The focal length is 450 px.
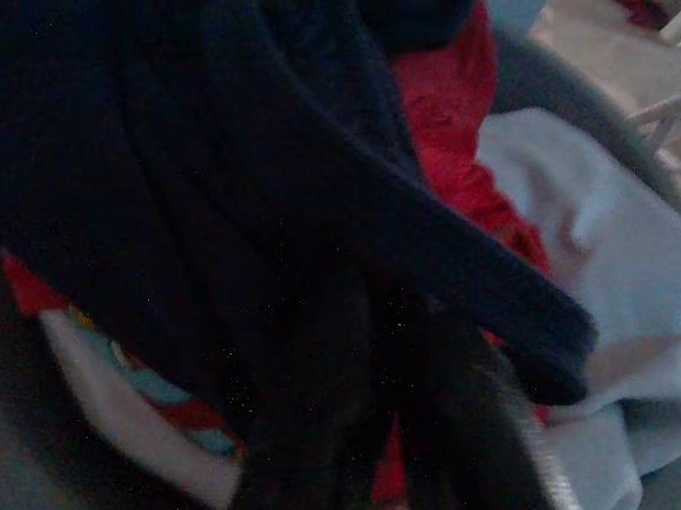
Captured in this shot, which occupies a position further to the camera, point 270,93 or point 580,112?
point 580,112

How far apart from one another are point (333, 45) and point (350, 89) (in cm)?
1.1

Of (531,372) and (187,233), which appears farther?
(187,233)

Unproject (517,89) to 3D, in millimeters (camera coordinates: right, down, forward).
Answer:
(109, -102, 271)

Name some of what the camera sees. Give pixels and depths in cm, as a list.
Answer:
- navy cloth [214, 209]: 9.7 cm

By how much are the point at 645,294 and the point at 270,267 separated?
0.532 feet

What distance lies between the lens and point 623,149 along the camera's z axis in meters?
0.24

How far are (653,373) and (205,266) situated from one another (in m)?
0.15

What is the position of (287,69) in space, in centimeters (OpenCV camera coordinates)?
(-0.9, -3.3, 7.8)

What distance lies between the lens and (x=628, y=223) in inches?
7.98

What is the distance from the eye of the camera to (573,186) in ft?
0.73

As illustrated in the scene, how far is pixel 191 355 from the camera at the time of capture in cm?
9.9

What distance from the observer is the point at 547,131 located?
0.828 feet

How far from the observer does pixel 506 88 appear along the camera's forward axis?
27.4cm

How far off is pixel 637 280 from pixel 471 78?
135 millimetres

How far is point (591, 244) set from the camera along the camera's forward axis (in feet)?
0.66

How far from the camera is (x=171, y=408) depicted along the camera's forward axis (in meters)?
0.14
